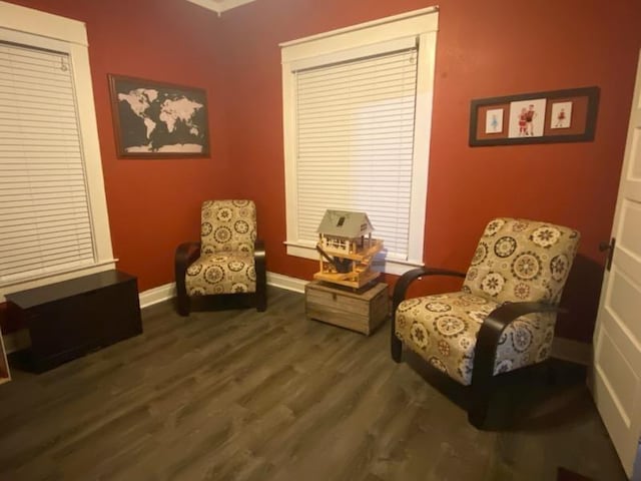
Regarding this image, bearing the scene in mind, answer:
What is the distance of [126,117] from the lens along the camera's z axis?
2971mm

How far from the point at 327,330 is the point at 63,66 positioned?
2.71 meters

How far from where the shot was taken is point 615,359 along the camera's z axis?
68.1 inches

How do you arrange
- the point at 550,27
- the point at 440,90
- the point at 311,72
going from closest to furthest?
the point at 550,27 < the point at 440,90 < the point at 311,72

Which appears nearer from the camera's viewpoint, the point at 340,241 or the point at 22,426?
the point at 22,426

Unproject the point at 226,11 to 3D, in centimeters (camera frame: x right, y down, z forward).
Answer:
(-90, -219, 350)

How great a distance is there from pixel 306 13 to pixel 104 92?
1735 mm

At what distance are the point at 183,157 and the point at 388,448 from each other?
294 cm

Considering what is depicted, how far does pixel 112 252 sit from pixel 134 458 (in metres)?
1.87

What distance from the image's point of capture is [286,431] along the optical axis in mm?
1789

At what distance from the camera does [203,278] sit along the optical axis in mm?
2988

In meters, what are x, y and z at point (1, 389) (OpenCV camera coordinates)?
(-1.85, 0.86, 2.12)

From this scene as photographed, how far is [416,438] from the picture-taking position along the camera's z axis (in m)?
1.73

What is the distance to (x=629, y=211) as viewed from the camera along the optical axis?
1740 millimetres

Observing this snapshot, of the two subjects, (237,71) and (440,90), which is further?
(237,71)

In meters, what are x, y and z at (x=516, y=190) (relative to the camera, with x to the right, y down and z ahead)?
(1.29, -0.33, 2.40)

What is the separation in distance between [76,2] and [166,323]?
2430 millimetres

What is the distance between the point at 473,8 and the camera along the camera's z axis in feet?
7.72

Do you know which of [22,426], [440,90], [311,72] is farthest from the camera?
[311,72]

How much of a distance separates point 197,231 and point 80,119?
1.36 metres

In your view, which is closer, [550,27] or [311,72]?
[550,27]

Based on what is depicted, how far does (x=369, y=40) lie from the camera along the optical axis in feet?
9.07

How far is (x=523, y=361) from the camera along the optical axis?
1.87 m
